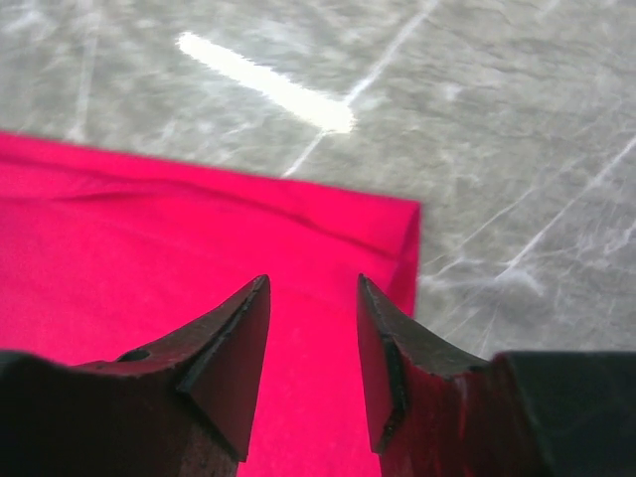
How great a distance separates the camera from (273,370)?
24.1cm

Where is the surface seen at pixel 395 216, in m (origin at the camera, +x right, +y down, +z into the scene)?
(0.035, -0.010, 0.197)

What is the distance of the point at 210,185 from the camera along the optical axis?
0.225 metres

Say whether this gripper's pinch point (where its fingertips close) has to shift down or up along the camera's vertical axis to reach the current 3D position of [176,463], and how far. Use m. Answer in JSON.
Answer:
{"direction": "down", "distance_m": 0.020}

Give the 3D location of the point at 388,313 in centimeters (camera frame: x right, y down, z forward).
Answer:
(1.6, 2.0, 10.3)

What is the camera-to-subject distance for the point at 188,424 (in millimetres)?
65

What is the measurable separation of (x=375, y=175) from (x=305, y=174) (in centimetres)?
3.8

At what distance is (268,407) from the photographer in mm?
247

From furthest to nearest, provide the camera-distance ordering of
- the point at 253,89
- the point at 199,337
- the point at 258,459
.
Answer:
1. the point at 258,459
2. the point at 253,89
3. the point at 199,337

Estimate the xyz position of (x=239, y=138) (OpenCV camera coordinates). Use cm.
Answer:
(-4.8, -5.5, 22.1)

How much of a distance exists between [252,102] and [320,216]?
0.240 ft

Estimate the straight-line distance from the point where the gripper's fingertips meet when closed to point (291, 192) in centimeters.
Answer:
7.9

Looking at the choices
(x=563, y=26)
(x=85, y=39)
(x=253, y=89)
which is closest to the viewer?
(x=563, y=26)

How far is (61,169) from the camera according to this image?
242mm

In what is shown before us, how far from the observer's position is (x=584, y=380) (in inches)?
1.27

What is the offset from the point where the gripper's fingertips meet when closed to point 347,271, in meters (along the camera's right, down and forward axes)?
(0.017, 0.000, 0.060)

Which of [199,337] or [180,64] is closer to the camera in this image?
[199,337]

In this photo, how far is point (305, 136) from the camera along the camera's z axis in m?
0.211

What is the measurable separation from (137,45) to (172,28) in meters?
0.025

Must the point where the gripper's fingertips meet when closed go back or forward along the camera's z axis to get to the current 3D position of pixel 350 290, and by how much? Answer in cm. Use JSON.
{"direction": "forward", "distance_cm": 6.5}

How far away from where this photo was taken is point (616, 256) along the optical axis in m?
0.183

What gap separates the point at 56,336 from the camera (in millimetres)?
284

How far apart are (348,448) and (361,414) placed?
1.02 inches

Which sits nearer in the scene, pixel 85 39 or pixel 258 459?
pixel 85 39

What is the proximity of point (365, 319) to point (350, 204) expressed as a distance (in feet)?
0.324

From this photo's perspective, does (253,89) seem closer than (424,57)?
No
